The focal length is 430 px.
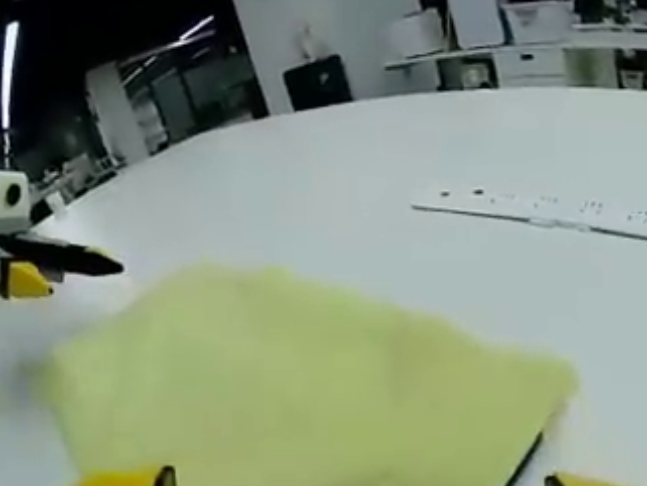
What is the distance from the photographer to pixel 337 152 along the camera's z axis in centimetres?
70.7

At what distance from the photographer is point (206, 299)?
0.357 m

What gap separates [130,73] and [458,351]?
6.422 metres

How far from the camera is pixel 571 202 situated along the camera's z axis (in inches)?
12.83

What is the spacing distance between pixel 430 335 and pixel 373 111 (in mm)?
830

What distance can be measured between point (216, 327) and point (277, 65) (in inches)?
117.37

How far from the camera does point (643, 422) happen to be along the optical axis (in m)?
0.136

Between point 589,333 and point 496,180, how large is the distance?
0.246 meters

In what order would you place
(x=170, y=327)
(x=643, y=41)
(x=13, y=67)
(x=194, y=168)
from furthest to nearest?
1. (x=13, y=67)
2. (x=643, y=41)
3. (x=194, y=168)
4. (x=170, y=327)

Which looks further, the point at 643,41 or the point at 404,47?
the point at 404,47

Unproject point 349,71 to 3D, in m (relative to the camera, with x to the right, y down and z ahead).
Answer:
(0.156, -1.106, 2.580)

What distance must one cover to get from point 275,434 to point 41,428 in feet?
0.703

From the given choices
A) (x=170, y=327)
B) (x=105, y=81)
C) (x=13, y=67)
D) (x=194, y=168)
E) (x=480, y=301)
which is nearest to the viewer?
(x=480, y=301)

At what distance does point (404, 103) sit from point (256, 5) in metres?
2.405

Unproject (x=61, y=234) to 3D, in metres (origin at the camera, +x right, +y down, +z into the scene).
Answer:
(-0.672, -0.033, 0.943)

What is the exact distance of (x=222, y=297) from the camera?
35.0 cm

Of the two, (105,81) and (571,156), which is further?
(105,81)

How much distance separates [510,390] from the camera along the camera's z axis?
0.173 metres

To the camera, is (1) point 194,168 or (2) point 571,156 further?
(1) point 194,168

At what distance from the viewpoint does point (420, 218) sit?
1.256ft

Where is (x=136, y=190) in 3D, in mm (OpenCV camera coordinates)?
(-502, -146, 1059)

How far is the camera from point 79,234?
2.752 feet

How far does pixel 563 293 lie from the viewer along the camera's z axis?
0.232 meters
